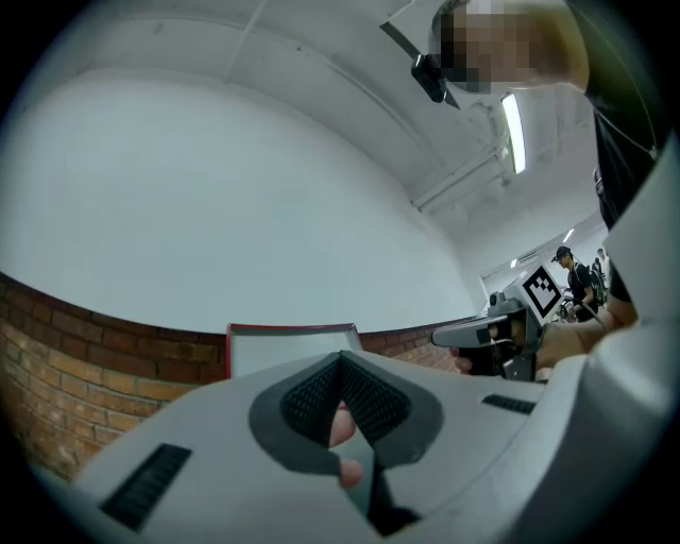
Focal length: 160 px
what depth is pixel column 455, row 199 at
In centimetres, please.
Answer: 205.4 centimetres
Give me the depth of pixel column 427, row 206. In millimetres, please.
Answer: 1830 millimetres
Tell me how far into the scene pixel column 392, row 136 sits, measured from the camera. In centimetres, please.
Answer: 133.8 centimetres
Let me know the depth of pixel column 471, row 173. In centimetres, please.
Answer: 136.3 centimetres
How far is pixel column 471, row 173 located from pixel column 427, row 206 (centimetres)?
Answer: 66.8 centimetres
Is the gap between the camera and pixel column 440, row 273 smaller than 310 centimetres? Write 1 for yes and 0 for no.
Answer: 1
